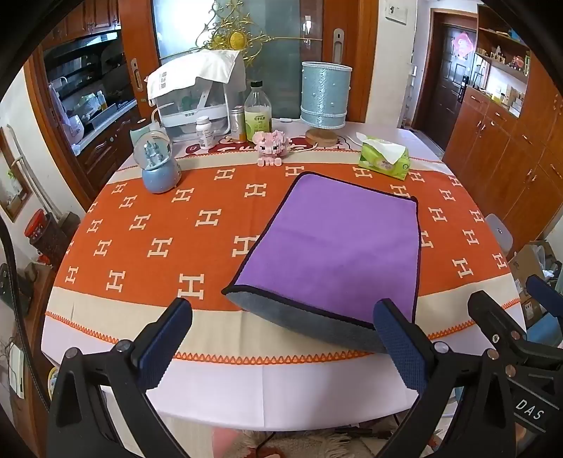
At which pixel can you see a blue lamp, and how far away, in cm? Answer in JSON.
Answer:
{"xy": [326, 98], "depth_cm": 46.7}

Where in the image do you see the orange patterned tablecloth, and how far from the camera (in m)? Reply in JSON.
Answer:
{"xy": [148, 225], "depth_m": 0.411}

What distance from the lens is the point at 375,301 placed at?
0.301m

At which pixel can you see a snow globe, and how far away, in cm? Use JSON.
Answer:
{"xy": [158, 165], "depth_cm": 42.5}

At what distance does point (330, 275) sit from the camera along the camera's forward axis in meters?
0.331

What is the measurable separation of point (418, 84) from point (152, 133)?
11.105 ft

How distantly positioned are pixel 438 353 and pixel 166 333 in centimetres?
11.5

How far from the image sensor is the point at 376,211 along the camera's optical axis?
414mm

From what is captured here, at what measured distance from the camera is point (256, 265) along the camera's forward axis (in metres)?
0.344

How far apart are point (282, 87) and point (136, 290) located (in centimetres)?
80.6

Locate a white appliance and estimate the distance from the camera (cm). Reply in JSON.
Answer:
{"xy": [194, 94], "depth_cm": 54.3}

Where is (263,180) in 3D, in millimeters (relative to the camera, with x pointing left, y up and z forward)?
(38, 133, 488)

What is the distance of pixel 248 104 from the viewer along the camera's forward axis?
48.4 cm

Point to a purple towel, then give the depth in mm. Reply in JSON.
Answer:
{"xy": [338, 246], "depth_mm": 365}

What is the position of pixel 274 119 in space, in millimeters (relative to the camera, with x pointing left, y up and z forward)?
(22, 456, 740)

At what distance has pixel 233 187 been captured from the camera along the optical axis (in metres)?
0.473

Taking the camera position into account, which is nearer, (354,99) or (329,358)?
(329,358)

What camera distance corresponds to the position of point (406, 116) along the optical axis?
2466mm

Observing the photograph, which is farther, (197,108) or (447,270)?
(197,108)

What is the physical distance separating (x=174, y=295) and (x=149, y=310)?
5.3cm

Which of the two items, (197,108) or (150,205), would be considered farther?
(197,108)

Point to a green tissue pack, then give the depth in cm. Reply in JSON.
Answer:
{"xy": [385, 156], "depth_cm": 44.5}

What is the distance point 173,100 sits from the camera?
543mm
